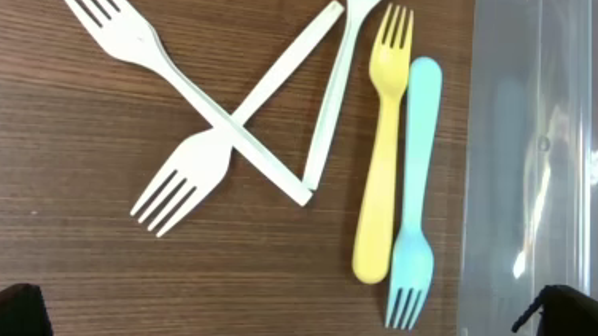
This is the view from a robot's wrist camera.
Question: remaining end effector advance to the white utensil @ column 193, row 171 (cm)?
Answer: 14.9 centimetres.

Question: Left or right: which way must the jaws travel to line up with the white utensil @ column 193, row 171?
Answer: Confirmed: left.

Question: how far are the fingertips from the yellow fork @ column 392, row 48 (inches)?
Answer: The gap is 9.3 inches.

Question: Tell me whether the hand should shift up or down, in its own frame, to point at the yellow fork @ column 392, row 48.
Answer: In the gripper's own frame, pointing straight at the yellow fork @ column 392, row 48 requires the gripper to move down.

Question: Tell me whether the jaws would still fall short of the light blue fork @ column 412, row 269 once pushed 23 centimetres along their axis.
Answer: No.

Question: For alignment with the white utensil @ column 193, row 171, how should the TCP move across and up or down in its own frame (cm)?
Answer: Aligning the claw with the white utensil @ column 193, row 171 in gripper coordinates takes 5.0 centimetres to the left and 6.0 centimetres down.

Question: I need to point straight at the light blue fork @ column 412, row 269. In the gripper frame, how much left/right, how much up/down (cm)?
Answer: Go 6.6 centimetres to the right and 12.4 centimetres down.

